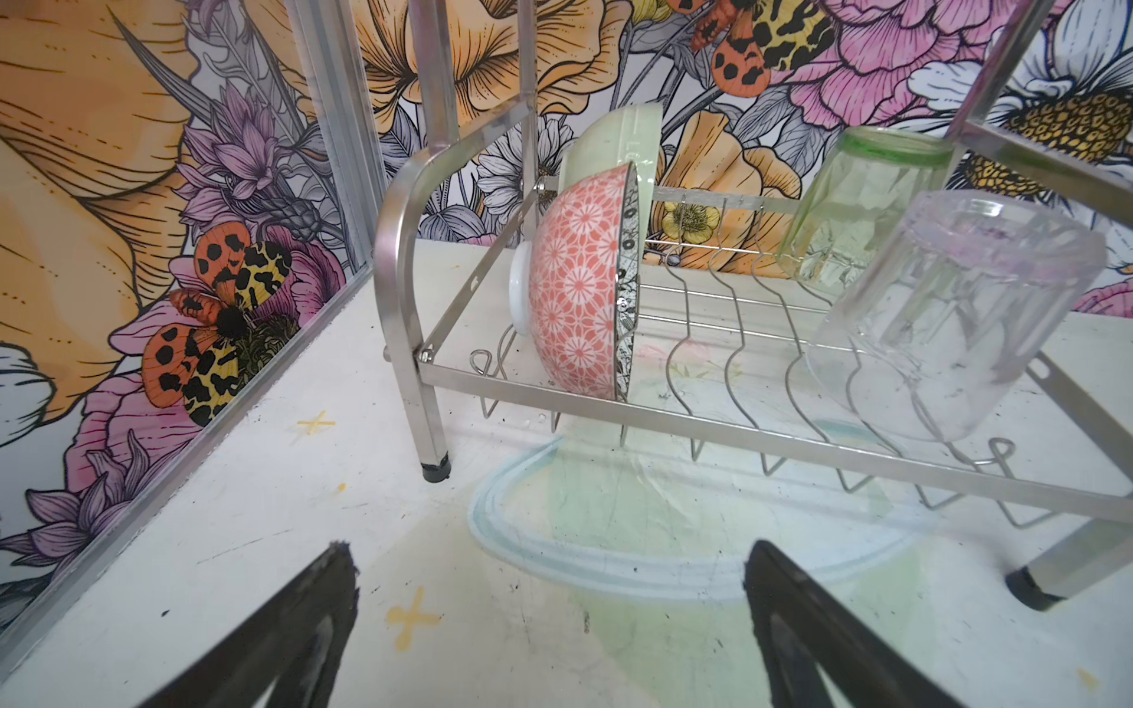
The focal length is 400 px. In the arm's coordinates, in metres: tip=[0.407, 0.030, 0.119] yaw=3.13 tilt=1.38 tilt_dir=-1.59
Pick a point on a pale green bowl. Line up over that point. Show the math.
Pale green bowl: pixel (606, 143)
Spot straight below the gripper: (539, 705)
Gap right in the image ≈ 0.036 m
Gap up in the image ≈ 0.227 m
Image right, in the arm's axes = (cos(yaw), sin(yaw)) = (cos(3.13), sin(3.13)) = (-1.000, 0.012)
Image up, in the arm's axes = (-sin(yaw), cos(yaw)) = (-0.012, -1.000)
Move = gap right × image right + gap up × image up = 0.036 × (-1.000, 0.012) + 0.227 × (-0.012, -1.000) = (-0.039, -0.227) m
New position = tip + move = (0.407, 0.030) + (-0.039, -0.227) = (0.368, -0.197) m
Length of the move = √((-0.039)² + (-0.227)²) = 0.230 m
Lined up already (within 0.02 m)? 0.230 ≥ 0.02, so no
